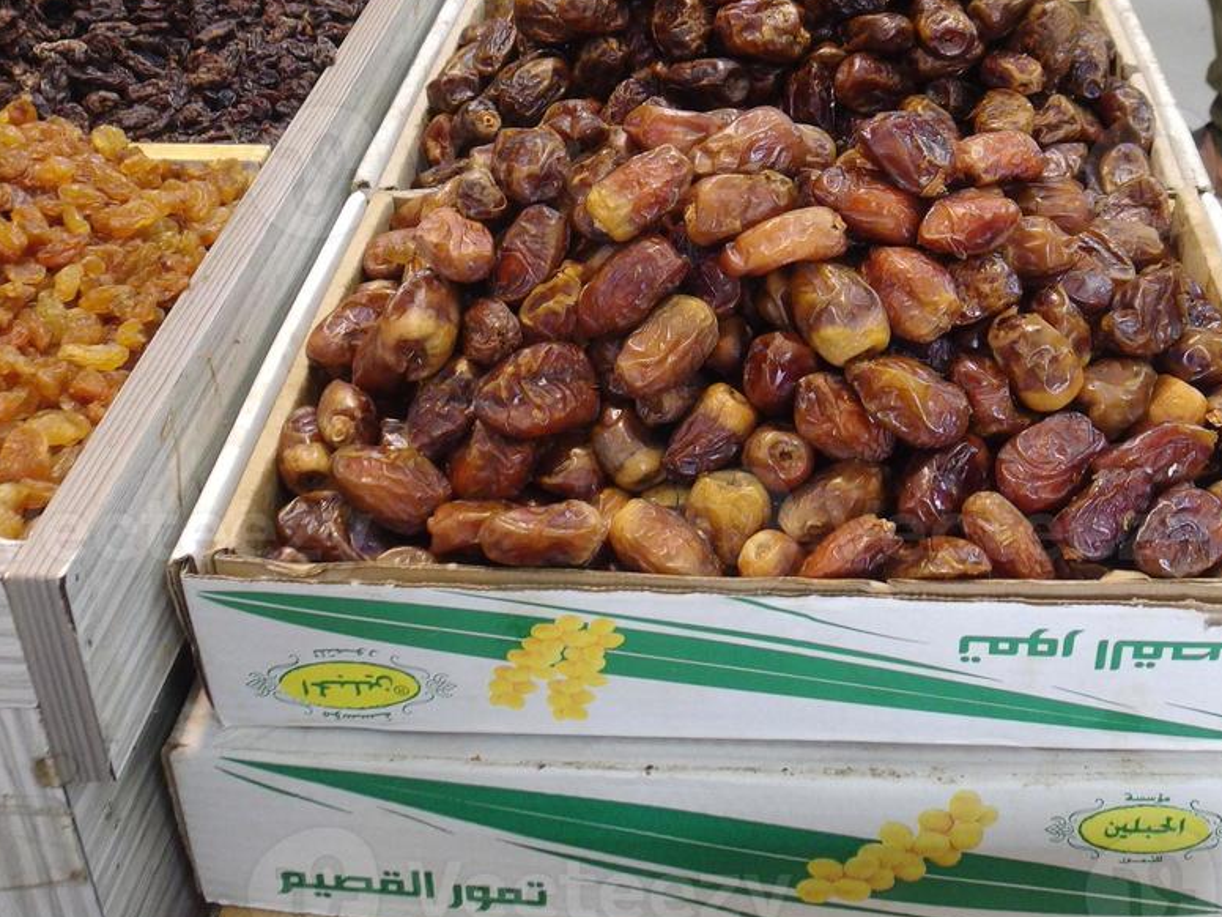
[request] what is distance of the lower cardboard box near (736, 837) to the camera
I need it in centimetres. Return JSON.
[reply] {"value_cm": 56.6}
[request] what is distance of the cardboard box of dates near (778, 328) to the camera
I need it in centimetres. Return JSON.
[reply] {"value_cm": 61.0}
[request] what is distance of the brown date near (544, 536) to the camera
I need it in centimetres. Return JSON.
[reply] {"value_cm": 55.2}
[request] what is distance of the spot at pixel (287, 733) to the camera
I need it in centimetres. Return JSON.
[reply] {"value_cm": 56.8}
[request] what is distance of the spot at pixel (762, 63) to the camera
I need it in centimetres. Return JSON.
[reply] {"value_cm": 71.5}
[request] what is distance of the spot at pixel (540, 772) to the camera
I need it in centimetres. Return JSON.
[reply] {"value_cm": 56.1}
